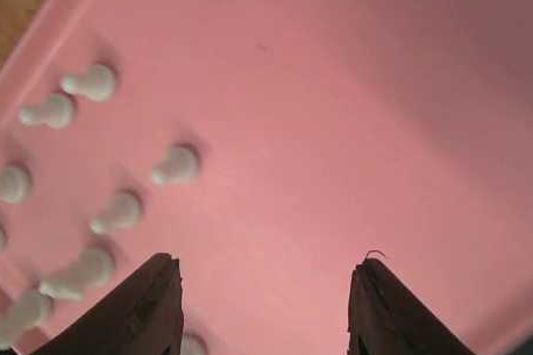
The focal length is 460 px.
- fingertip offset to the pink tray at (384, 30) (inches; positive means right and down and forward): [2, -1, 4]
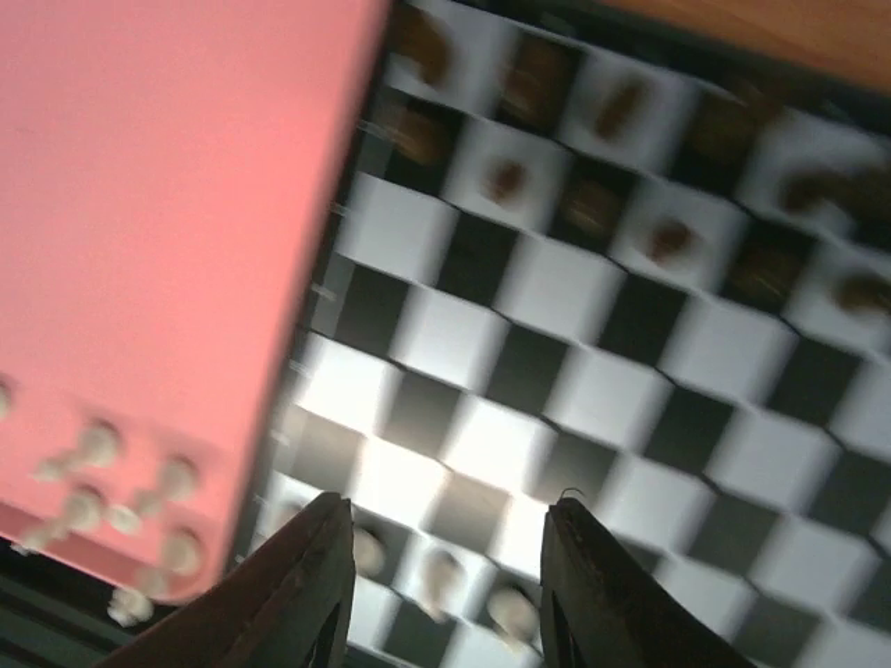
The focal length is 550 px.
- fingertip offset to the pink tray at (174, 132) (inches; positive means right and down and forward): [-5, -2, 6]
